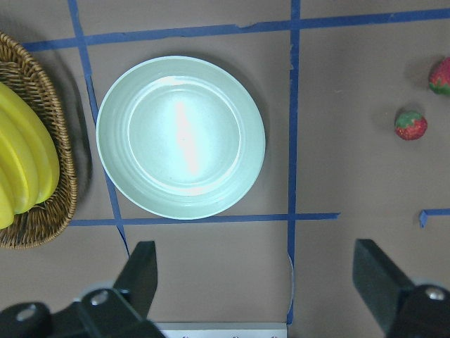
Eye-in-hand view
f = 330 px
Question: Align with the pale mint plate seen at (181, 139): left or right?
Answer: left

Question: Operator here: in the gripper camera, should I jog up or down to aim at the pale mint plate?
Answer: up

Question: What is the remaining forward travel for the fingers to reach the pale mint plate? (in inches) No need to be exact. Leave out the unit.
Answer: 10

